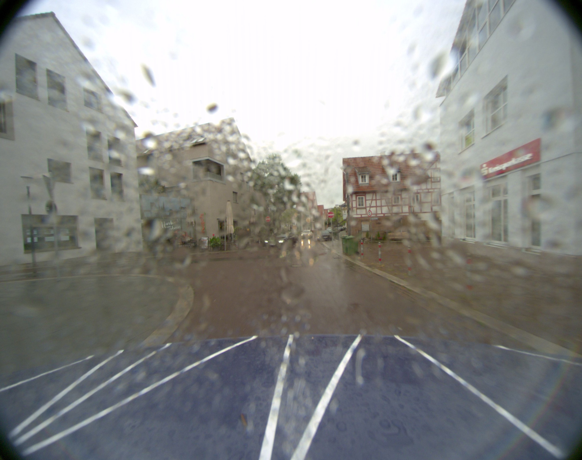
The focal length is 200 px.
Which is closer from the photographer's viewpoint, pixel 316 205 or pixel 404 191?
pixel 404 191

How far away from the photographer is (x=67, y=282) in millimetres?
7277

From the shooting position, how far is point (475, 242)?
9876mm

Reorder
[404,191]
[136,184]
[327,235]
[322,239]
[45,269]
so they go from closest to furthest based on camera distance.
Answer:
[45,269] → [136,184] → [404,191] → [327,235] → [322,239]

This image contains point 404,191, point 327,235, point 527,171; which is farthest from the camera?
point 327,235

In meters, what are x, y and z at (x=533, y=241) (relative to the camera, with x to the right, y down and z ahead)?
(7.72, 0.28, 6.54)

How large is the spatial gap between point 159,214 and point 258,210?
1825 centimetres

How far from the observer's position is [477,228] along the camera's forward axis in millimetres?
9226

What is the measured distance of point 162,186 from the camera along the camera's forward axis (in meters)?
20.3

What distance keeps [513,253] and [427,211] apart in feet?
60.8

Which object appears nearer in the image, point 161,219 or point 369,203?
point 161,219

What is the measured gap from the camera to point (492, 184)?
27.2 feet

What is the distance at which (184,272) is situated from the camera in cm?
865

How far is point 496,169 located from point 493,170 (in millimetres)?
227

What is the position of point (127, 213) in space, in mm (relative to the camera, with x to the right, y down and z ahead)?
(-14052, -1582, 17429)

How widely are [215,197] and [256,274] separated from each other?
1742 cm

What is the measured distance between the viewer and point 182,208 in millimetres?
21704

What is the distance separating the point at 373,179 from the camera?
2389cm

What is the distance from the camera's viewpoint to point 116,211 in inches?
655

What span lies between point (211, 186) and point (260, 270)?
55.3 ft

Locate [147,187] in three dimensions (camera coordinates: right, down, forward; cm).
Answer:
(-1386, -425, 1957)

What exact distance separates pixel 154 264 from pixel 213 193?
1305cm

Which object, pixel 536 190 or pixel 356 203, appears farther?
pixel 356 203
